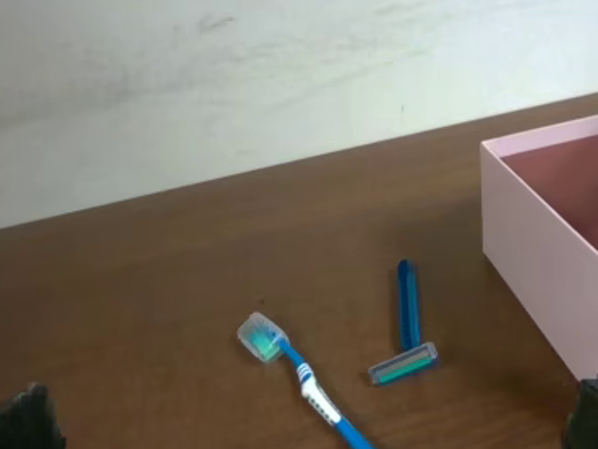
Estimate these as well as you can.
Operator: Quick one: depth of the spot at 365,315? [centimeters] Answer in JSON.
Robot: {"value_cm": 37.1}
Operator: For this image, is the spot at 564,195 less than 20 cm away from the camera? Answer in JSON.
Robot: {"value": false}
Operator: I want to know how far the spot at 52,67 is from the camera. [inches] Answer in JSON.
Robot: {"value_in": 22.1}
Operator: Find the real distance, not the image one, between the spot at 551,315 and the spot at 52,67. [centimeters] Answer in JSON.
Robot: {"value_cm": 53.0}
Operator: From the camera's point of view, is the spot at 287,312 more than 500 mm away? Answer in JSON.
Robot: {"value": false}
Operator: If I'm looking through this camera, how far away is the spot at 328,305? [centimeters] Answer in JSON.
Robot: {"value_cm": 38.9}
